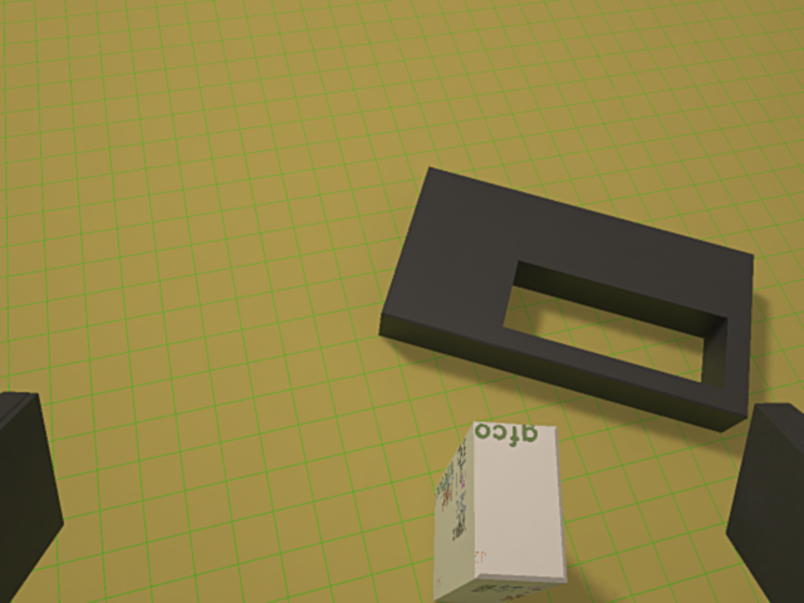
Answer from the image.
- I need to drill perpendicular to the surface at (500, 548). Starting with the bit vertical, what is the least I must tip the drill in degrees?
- around 0 degrees
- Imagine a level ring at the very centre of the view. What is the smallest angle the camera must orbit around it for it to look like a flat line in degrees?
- around 63 degrees
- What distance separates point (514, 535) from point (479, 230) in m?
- around 0.107m
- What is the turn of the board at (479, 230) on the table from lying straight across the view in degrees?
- around 15 degrees
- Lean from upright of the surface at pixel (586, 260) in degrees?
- around 90 degrees
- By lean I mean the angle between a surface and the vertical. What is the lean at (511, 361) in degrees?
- around 0 degrees
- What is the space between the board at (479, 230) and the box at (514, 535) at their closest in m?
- around 0.035m
